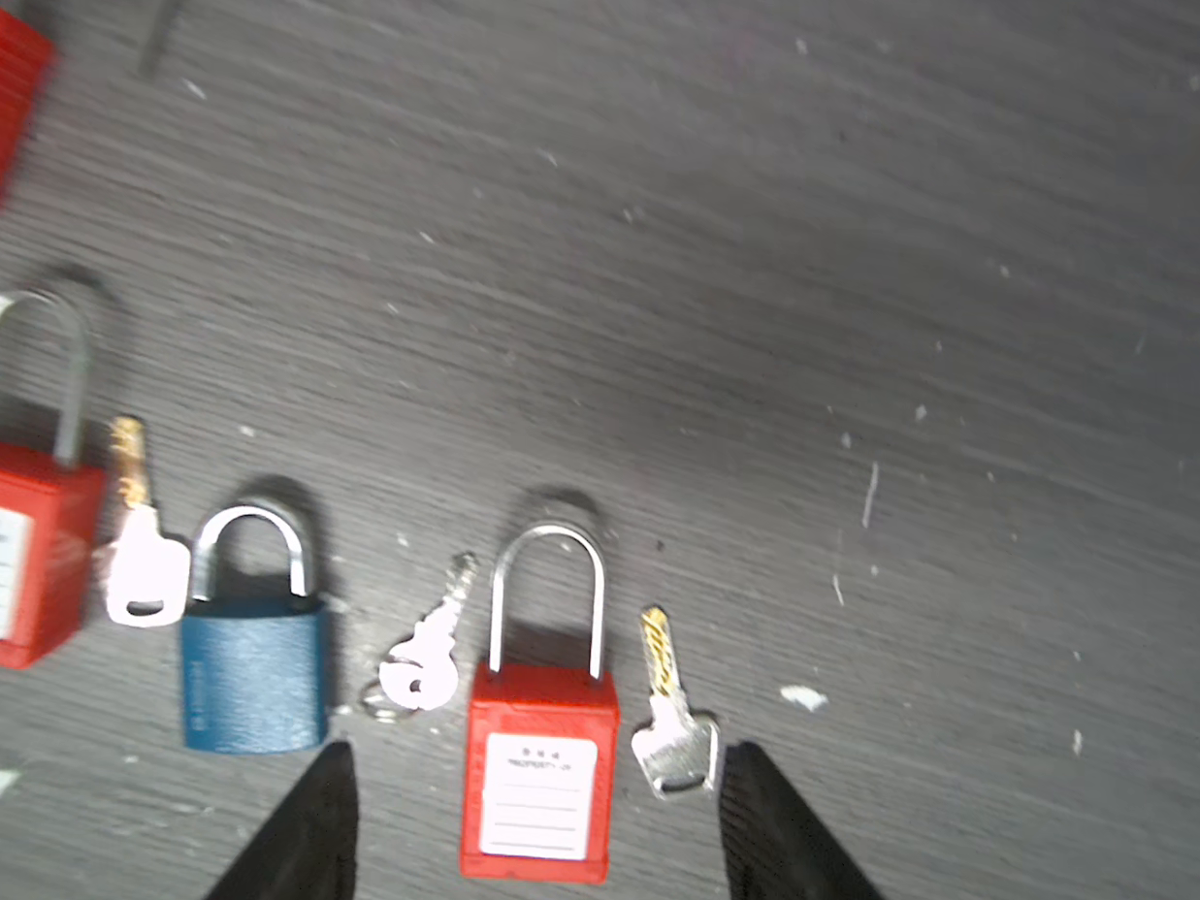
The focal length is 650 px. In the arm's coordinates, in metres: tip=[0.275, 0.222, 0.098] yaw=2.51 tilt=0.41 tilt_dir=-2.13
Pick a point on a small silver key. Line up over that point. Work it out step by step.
Small silver key: pixel (675, 745)
Going straight down, the gripper lands at: (549, 576)
Gap right in the image ≈ 0.036 m
Gap up in the image ≈ -0.046 m
Image right, in the arm's axes = (cos(yaw), sin(yaw)) = (cos(2.51), sin(2.51)) = (-0.807, 0.590)
Image up, in the arm's axes = (-sin(yaw), cos(yaw)) = (-0.590, -0.807)
Move = gap right × image right + gap up × image up = 0.036 × (-0.807, 0.590) + (-0.046) × (-0.590, -0.807) = (-0.002, 0.058) m
Goal = tip + move = (0.275, 0.222) + (-0.002, 0.058) = (0.273, 0.280) m
Distance to move = √((-0.002)² + 0.058²) = 0.058 m
Lined up before moving (within 0.02 m)? 0.058 ≥ 0.02, so no
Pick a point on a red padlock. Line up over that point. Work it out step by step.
Red padlock: pixel (545, 713)
Going straight down, the gripper lands at: (549, 576)
Gap right in the image ≈ -0.001 m
Gap up in the image ≈ -0.026 m
Image right, in the arm's axes = (cos(yaw), sin(yaw)) = (cos(2.51), sin(2.51)) = (-0.807, 0.590)
Image up, in the arm's axes = (-sin(yaw), cos(yaw)) = (-0.590, -0.807)
Move = gap right × image right + gap up × image up = -0.001 × (-0.807, 0.590) + (-0.026) × (-0.590, -0.807) = (0.016, 0.020) m
Goal = tip + move = (0.275, 0.222) + (0.016, 0.020) = (0.291, 0.242) m
Distance to move = √(0.016² + 0.020²) = 0.026 m
Lined up before moving (within 0.02 m)? 0.026 ≥ 0.02, so no
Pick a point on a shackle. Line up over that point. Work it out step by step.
Shackle: pixel (545, 527)
Going straight down, the gripper lands at: (549, 576)
Gap right in the image ≈ -0.001 m
Gap up in the image ≈ 0.014 m
Image right, in the arm's axes = (cos(yaw), sin(yaw)) = (cos(2.51), sin(2.51)) = (-0.807, 0.590)
Image up, in the arm's axes = (-sin(yaw), cos(yaw)) = (-0.590, -0.807)
Move = gap right × image right + gap up × image up = -0.001 × (-0.807, 0.590) + 0.014 × (-0.590, -0.807) = (-0.007, -0.012) m
Goal = tip + move = (0.275, 0.222) + (-0.007, -0.012) = (0.268, 0.210) m
Distance to move = √((-0.007)² + (-0.012)²) = 0.014 m
Lined up before moving (within 0.02 m)? 0.014 < 0.02, so yes
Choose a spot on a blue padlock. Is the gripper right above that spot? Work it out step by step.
Blue padlock: pixel (254, 708)
Going straight down, the gripper lands at: (549, 576)
Gap right in the image ≈ -0.075 m
Gap up in the image ≈ -0.028 m
Image right, in the arm's axes = (cos(yaw), sin(yaw)) = (cos(2.51), sin(2.51)) = (-0.807, 0.590)
Image up, in the arm's axes = (-sin(yaw), cos(yaw)) = (-0.590, -0.807)
Move = gap right × image right + gap up × image up = -0.075 × (-0.807, 0.590) + (-0.028) × (-0.590, -0.807) = (0.077, -0.022) m
Goal = tip + move = (0.275, 0.222) + (0.077, -0.022) = (0.352, 0.200) m
Distance to move = √(0.077² + (-0.022)²) = 0.080 m
Lined up (within 0.02 m)? 0.080 ≥ 0.02, so no
